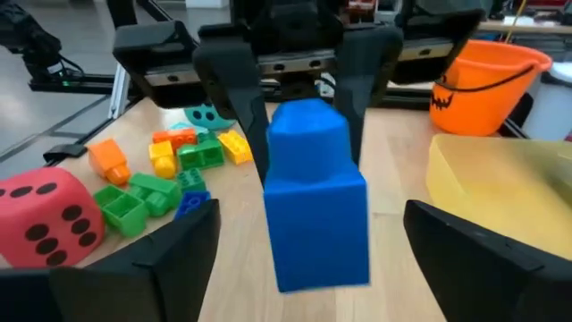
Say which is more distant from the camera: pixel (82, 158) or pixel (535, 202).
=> Looking at pixel (82, 158) and pixel (535, 202), the one further back is pixel (82, 158).
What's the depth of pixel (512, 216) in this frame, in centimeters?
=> Pixel (512, 216) sits 34 centimetres from the camera.
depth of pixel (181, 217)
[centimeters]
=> The estimated depth of pixel (181, 217) from the camera is 9 centimetres.
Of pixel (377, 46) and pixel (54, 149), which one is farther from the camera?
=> Of the pair pixel (54, 149) and pixel (377, 46), the one farther out is pixel (54, 149).
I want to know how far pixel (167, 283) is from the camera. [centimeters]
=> Pixel (167, 283) is at a depth of 7 centimetres.
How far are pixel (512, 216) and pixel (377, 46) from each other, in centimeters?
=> Pixel (512, 216) and pixel (377, 46) are 32 centimetres apart.
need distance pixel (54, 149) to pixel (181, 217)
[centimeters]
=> The segment joining pixel (54, 149) and pixel (181, 217) has a length of 49 centimetres.
